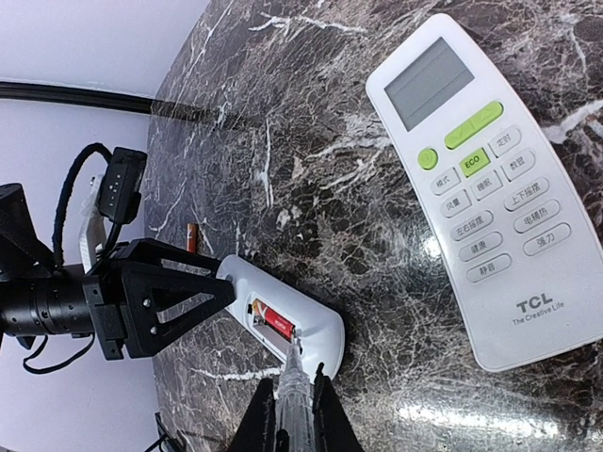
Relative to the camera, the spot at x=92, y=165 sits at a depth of 610 millimetres.
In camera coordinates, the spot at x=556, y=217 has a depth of 76 millimetres.
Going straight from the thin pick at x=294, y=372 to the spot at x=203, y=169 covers 294 millimetres.
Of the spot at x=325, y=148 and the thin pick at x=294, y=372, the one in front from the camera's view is the thin pick at x=294, y=372.
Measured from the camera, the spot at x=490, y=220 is 94 millimetres away.
